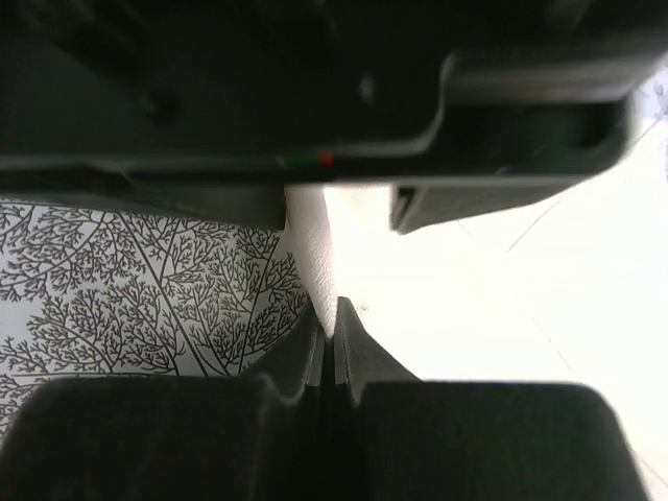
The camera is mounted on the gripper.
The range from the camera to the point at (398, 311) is 6.5 in.
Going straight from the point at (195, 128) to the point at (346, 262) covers 4.9 in.
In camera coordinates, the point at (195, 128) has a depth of 1.4 in.
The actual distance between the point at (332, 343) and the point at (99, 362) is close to 2.9 in.
